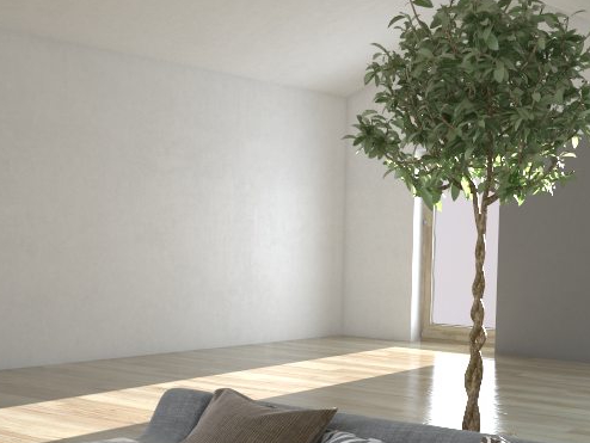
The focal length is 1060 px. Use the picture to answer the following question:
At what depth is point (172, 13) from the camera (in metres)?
9.57

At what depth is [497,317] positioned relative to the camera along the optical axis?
10780mm

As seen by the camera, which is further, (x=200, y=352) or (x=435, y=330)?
(x=435, y=330)

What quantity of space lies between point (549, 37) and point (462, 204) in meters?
8.54

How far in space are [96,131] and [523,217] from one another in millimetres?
4171

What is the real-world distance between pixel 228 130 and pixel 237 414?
8128 millimetres

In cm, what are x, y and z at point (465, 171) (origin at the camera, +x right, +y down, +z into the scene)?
(55, -16, 342)

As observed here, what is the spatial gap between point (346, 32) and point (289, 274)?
2.72m

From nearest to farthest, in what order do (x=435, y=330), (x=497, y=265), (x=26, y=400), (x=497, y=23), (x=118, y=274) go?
(x=497, y=23) < (x=26, y=400) < (x=118, y=274) < (x=497, y=265) < (x=435, y=330)

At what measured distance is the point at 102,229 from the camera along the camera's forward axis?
9.91 meters

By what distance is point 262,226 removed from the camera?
11.5m

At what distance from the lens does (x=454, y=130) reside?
3.04m

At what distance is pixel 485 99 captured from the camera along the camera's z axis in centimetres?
320

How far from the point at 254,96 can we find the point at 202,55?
1.01 m

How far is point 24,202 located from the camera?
30.5 feet

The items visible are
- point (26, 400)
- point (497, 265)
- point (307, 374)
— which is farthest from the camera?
point (497, 265)

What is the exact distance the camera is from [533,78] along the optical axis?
3.07 m

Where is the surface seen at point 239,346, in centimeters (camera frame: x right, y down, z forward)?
(-57, 130, 1108)

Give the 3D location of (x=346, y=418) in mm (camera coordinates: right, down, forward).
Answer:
(149, 576, 3086)

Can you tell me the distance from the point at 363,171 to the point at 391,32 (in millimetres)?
1899

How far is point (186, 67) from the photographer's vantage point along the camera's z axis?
10664 mm

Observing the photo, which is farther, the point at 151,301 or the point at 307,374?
the point at 151,301
